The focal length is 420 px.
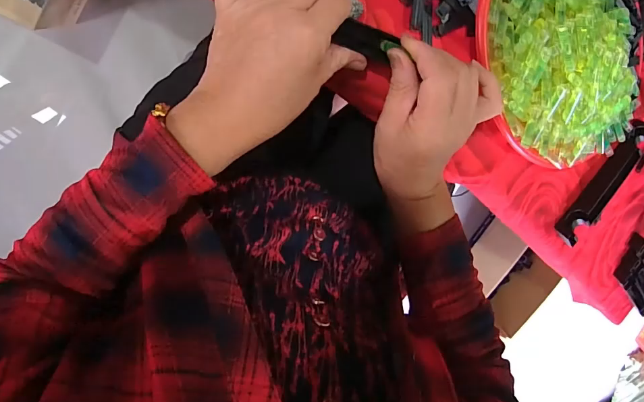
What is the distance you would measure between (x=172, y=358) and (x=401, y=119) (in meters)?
0.224

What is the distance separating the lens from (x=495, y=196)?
433 mm

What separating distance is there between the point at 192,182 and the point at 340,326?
0.136 metres

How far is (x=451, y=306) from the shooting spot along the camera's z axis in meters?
0.352

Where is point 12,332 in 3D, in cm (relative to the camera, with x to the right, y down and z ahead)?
(-17.6, 7.9, 18.3)

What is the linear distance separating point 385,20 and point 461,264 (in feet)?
0.713

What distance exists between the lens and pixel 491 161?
401 mm

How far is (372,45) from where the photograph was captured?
317 mm

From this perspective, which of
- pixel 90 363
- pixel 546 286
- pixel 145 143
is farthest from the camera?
pixel 546 286

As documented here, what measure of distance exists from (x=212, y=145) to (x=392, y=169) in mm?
141

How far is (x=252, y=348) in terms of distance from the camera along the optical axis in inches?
7.92

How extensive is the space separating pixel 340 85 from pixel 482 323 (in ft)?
0.831

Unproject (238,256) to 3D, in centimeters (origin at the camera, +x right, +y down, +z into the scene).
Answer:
(-6.0, 4.1, 29.6)

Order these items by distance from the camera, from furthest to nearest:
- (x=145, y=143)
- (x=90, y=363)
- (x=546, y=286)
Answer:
(x=546, y=286), (x=145, y=143), (x=90, y=363)

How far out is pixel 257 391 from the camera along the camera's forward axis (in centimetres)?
18.2

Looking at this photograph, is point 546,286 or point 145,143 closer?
point 145,143

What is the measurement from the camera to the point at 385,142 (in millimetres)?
315

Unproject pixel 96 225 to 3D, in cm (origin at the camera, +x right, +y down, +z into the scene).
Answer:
(-14.7, 1.7, 24.4)

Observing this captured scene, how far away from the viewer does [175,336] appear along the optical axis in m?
0.188

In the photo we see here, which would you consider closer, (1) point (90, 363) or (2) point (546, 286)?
(1) point (90, 363)

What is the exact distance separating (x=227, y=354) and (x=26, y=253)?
170 mm

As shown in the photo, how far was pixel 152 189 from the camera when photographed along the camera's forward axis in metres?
0.249
